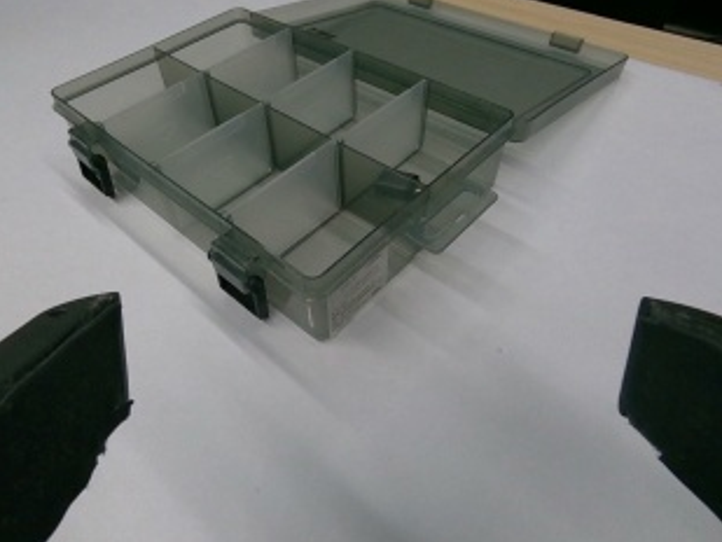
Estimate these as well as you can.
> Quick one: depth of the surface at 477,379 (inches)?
7.5 in
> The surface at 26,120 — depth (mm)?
313 mm
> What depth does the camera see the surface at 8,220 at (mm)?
251 mm
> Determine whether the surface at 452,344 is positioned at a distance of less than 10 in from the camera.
yes
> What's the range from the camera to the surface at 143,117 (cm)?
24.5 cm
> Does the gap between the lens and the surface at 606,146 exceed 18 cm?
yes
